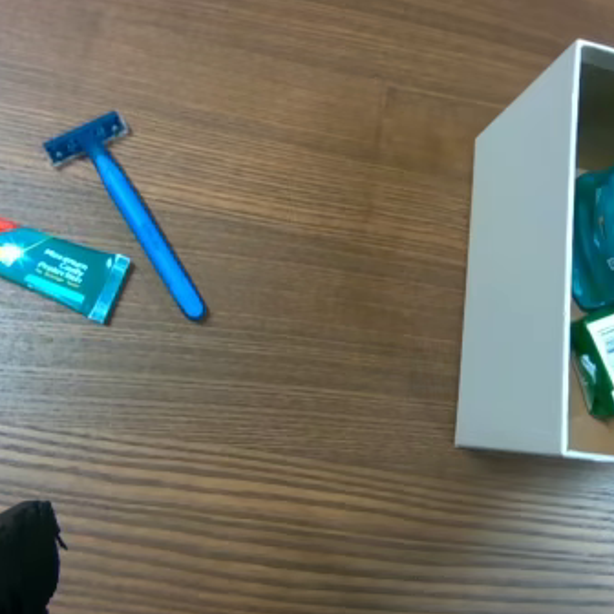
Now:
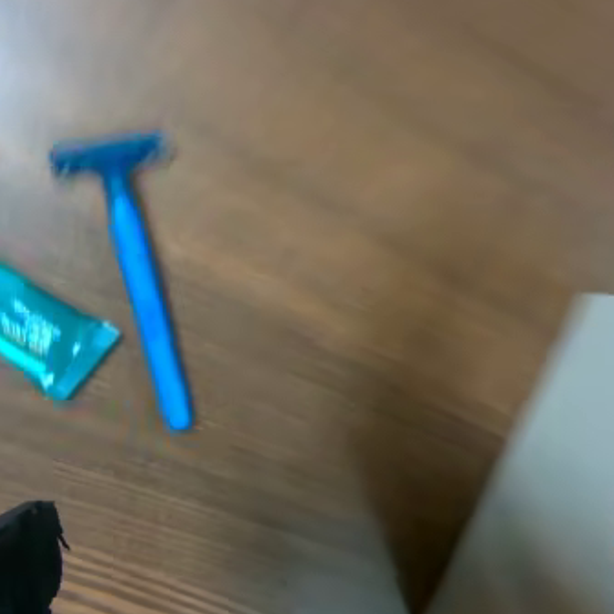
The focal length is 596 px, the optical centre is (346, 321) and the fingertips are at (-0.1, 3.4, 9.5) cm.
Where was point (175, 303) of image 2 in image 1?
[166, 230]
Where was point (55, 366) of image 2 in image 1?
[90, 294]
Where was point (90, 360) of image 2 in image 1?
[115, 286]
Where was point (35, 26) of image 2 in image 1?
[9, 73]
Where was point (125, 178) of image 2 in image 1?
[101, 145]
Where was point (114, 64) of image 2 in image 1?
[70, 82]
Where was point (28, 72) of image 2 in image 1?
[11, 102]
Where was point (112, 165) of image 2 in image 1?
[90, 143]
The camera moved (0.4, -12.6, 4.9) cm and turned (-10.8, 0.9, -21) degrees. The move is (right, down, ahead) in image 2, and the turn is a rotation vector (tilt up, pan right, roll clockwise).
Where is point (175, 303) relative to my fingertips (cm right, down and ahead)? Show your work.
Match in image 1: (166, 230)
Lens distortion: small
Without the rotation = (166, 230) rotated by (10.8, -0.9, 21) degrees = (214, 46)
Parallax in y = 46 − 303 = -257 px
Pixels from centre = 46 − 321 = -275 px
Depth = (focal length × move down − pixels from centre × move ahead) ÷ parallax = (596 × (-12.6) − (-275) × 4.9) ÷ (-257) = (-7509.6 − (-1347.5)) ÷ (-257) = -6162.1 ÷ (-257) = 24.0 cm
Right of the camera = (x − centre x) × depth ÷ focal length = (175 − 346) × 24.0 ÷ 596 = -6.9 cm
Down from the camera = (y − centre y) × depth ÷ focal length = (303 − 321) × 24.0 ÷ 596 = -0.7 cm
Offset = (right, down, depth) − fingertips = (-6.9, -0.7, 24.0) − (-0.1, 3.4, 9.5) = (-6.8, -4.1, 14.5) cm
Would closing now pinch that exact spot? no
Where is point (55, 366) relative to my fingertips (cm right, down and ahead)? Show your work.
Match in image 1: (90, 294)
Lens distortion: small
Without the rotation = (90, 294) rotated by (10.8, -0.9, 21) degrees = (117, 83)
Parallax in y = 83 − 366 = -283 px
Pixels from centre = 83 − 321 = -238 px
Depth = (focal length × move down − pixels from centre × move ahead) ÷ parallax = (596 × (-12.6) − (-238) × 4.9) ÷ (-283) = (-7509.6 − (-1166.2)) ÷ (-283) = -6343.4 ÷ (-283) = 22.4 cm
Right of the camera = (x − centre x) × depth ÷ focal length = (55 − 346) × 22.4 ÷ 596 = -10.9 cm
Down from the camera = (y − centre y) × depth ÷ focal length = (366 − 321) × 22.4 ÷ 596 = 1.7 cm
Offset = (right, down, depth) − fingertips = (-10.9, 1.7, 22.4) − (-0.1, 3.4, 9.5) = (-10.8, -1.7, 12.9) cm
Would closing now pinch that exact spot? no
